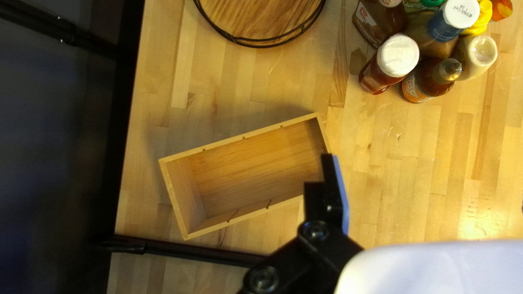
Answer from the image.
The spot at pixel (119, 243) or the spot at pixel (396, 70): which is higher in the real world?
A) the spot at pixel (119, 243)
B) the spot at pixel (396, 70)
B
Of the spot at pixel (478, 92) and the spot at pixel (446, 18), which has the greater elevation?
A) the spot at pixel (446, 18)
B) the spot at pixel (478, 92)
A
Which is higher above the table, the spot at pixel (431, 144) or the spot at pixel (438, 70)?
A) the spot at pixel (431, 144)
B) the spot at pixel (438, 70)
B
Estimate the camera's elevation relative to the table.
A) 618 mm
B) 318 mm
A
